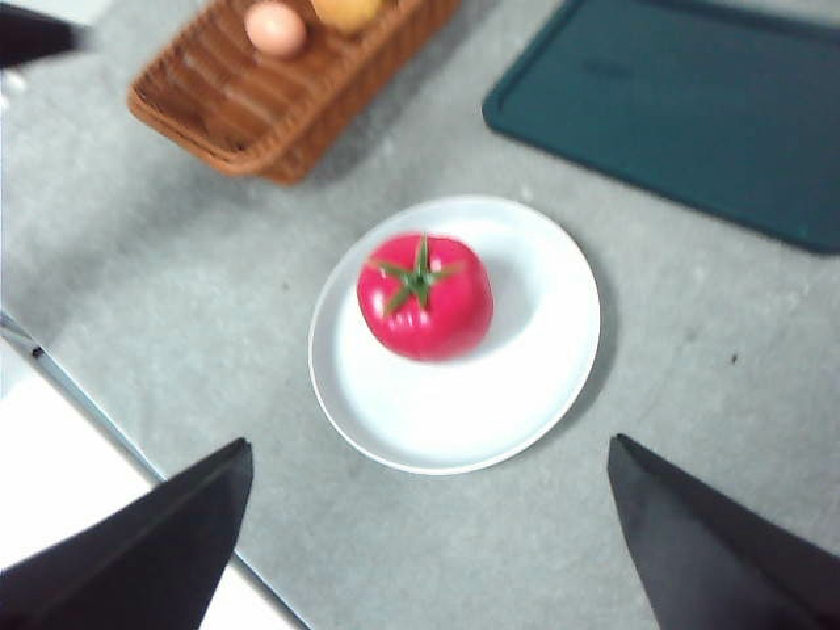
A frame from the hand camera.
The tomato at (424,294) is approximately 7.7 cm in width.
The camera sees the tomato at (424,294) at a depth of 32.8 cm.
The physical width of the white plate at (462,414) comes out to 18.3 cm.
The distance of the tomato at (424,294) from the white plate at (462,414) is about 7.8 cm.
